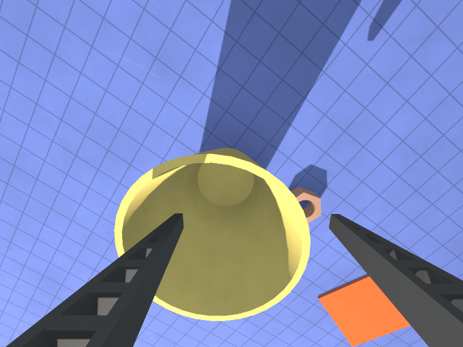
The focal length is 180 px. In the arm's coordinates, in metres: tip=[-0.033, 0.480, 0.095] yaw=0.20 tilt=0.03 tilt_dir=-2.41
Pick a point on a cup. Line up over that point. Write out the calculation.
Cup: pixel (220, 234)
Going straight down, the gripper lands at: (248, 179)
Error right in the image ≈ -0.021 m
Error up in the image ≈ -0.029 m
Image right, in the arm's axes = (cos(yaw), sin(yaw)) = (cos(0.20), sin(0.20)) = (0.980, 0.199)
Image up, in the arm's axes = (-sin(yaw), cos(yaw)) = (-0.199, 0.980)
Move = error right * image right + error up * image up = -0.021 * (0.980, 0.199) + (-0.029) * (-0.199, 0.980) = (-0.015, -0.033) m
Target = tip + move = (-0.033, 0.480) + (-0.015, -0.033) = (-0.048, 0.447) m
Length of the move = sqrt((-0.015)^2 + (-0.033)^2) = 0.036 m
Lined up to begin with (within 0.02 m)? 0.036 >= 0.02, so no
